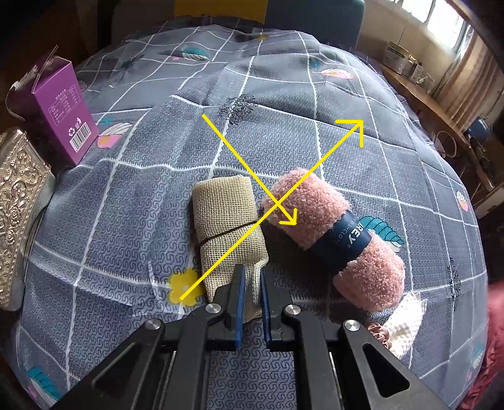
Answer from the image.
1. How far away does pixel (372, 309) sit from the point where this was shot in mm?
106
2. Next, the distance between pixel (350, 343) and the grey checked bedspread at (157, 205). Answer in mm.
161
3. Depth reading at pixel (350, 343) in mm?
55
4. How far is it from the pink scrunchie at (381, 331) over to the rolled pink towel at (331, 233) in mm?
80
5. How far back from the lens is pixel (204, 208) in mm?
136
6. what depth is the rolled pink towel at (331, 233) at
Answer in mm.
118
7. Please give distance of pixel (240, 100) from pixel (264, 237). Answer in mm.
187
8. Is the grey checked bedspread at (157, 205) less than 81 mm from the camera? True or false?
False
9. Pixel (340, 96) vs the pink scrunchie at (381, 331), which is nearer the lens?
pink scrunchie at (381, 331)
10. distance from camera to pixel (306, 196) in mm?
125
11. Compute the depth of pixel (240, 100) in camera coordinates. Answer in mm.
220
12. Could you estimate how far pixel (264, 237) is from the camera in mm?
148
